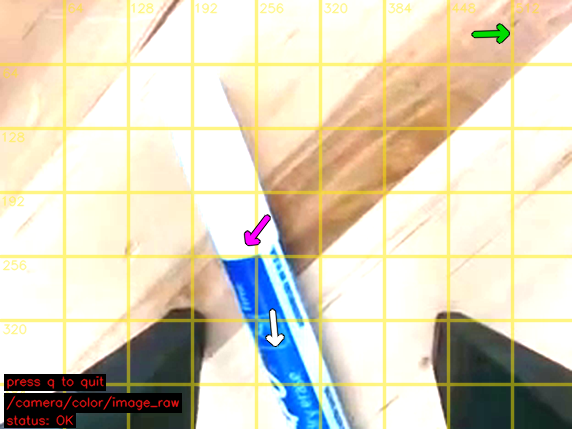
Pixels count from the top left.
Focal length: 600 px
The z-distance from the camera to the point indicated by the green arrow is 72 millimetres.
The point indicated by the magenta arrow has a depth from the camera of 76 millimetres.
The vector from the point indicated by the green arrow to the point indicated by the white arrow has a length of 49 millimetres.
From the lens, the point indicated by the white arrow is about 81 millimetres away.
